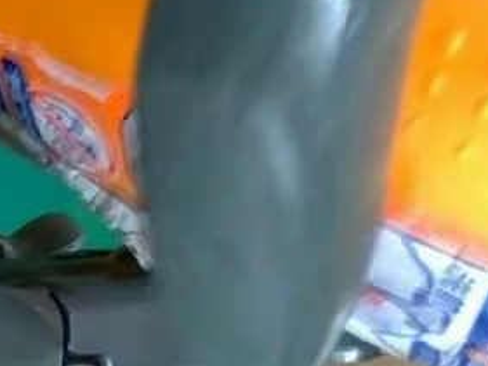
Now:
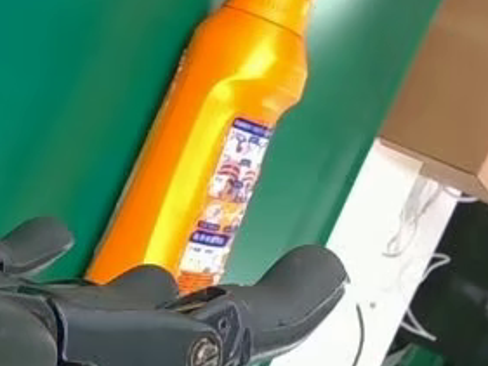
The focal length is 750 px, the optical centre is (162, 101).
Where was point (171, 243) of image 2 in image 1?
out of view
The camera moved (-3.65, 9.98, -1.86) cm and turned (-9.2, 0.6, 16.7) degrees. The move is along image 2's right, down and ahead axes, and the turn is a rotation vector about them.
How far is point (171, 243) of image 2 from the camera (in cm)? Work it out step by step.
In image 1: out of view, so can't triangulate
Depth by eye: about 42.3 cm
